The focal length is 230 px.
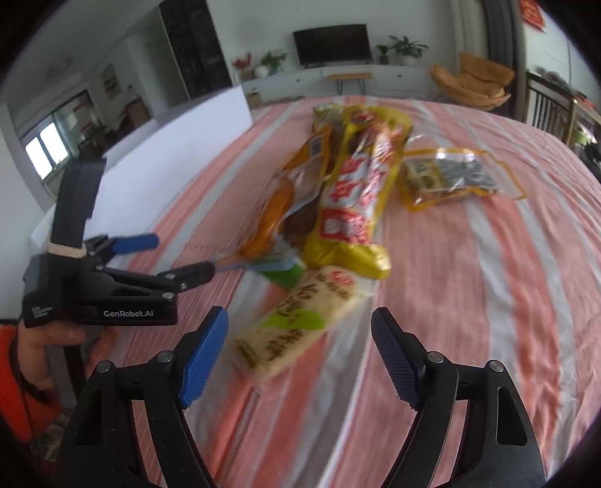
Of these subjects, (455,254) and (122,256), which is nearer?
(455,254)

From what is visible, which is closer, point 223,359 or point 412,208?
point 223,359

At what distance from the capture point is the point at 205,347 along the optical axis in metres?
0.080

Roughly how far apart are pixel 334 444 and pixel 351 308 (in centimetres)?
8.0

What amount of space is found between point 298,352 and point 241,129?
439 mm

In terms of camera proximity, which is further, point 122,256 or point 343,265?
point 122,256

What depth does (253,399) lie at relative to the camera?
0.113m

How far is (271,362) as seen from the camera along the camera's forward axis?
0.387 ft

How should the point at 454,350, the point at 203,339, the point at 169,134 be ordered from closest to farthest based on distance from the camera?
the point at 203,339
the point at 454,350
the point at 169,134

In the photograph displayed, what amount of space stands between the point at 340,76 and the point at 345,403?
2.694m

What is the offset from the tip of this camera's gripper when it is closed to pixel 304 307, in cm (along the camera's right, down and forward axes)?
(0.3, -0.3, 0.2)

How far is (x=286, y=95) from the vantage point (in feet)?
7.918

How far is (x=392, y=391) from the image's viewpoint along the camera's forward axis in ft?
0.332

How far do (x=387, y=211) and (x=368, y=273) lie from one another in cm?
8.3

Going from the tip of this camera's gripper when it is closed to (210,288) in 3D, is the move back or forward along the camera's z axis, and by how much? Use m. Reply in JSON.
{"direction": "forward", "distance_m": 0.046}

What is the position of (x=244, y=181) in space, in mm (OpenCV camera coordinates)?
(-67, -85, 277)

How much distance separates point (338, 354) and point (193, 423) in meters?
0.103

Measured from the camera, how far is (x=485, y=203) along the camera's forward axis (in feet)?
0.571

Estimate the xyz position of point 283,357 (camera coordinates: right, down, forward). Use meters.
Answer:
(-0.008, 0.060, 0.119)

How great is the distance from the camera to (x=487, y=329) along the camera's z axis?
0.106m

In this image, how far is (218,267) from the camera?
0.189m

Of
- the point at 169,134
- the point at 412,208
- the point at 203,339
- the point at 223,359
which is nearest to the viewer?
the point at 203,339

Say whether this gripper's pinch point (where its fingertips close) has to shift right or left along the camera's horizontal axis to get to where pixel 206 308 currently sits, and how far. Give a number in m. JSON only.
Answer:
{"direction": "left", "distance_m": 0.071}

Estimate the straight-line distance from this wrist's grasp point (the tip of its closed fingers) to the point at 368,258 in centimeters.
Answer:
5.1

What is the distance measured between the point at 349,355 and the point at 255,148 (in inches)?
13.02

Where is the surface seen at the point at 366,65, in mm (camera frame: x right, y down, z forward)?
(744, -2005, 1868)

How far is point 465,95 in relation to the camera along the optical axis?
103.8 cm
